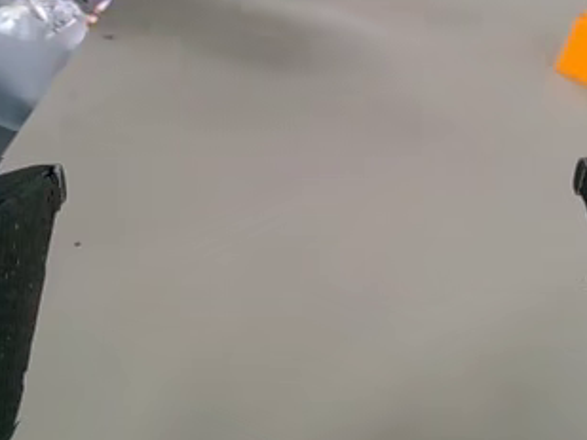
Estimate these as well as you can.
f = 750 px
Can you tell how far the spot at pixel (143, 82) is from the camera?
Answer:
328mm.
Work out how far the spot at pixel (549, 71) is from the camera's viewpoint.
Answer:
484mm.
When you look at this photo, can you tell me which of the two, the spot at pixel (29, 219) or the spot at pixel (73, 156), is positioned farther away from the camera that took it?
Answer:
The spot at pixel (73, 156).
